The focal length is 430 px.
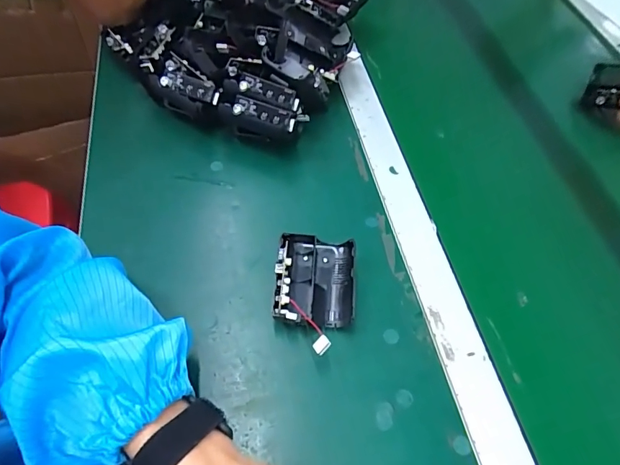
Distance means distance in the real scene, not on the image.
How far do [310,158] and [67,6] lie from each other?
32.02 inches

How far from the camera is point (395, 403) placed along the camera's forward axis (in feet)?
1.118

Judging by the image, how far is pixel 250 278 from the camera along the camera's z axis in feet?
1.286

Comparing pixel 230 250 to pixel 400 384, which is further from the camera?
pixel 230 250

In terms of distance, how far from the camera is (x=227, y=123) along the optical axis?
1.531ft

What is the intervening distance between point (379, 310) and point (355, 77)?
331 millimetres

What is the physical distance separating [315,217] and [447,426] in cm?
21.9

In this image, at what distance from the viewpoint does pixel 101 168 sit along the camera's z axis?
0.455 m

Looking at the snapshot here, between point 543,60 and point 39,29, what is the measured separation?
134.7 cm

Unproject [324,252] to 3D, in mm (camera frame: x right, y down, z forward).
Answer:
(13, 18, 398)

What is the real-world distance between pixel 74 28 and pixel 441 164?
0.875 m

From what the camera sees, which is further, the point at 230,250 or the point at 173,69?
the point at 173,69

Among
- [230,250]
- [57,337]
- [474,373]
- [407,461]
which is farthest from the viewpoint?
[230,250]

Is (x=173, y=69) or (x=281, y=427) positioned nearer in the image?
(x=281, y=427)

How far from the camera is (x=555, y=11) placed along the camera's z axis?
1.117 m

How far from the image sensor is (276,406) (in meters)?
0.334

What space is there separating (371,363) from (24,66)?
116.9 centimetres

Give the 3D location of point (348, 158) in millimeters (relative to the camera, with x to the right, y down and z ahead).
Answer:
(42, -82, 481)

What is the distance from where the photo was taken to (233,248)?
1.361 ft

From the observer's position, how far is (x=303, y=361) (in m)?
0.356

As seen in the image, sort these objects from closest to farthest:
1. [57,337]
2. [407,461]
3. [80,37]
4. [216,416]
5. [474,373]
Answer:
1. [57,337]
2. [216,416]
3. [407,461]
4. [474,373]
5. [80,37]

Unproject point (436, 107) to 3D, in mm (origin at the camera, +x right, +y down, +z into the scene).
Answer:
(227, -224, 776)

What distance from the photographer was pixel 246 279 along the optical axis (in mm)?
392
